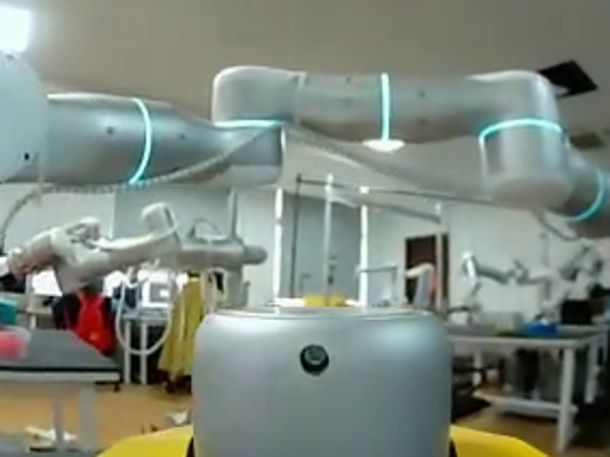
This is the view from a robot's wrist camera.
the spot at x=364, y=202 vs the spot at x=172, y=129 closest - The spot at x=172, y=129.
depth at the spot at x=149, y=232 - 146 centimetres.
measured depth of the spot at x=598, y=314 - 321 centimetres.
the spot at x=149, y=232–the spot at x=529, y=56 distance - 267 centimetres.
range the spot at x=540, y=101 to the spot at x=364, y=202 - 452 centimetres.
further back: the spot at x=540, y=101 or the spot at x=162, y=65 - The spot at x=162, y=65.
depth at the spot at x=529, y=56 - 269 centimetres.
